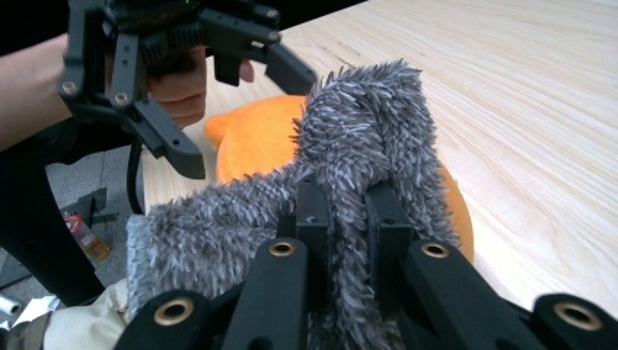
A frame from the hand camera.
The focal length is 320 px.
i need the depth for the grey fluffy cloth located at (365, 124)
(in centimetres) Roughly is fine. 9 centimetres.
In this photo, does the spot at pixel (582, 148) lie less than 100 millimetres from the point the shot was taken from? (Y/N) N.
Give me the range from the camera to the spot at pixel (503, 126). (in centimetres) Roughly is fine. 27 centimetres.
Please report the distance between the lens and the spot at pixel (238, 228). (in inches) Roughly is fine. 4 inches.
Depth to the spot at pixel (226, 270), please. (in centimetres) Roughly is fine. 8 centimetres.
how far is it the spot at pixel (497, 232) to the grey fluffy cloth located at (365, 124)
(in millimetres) 159 millimetres.
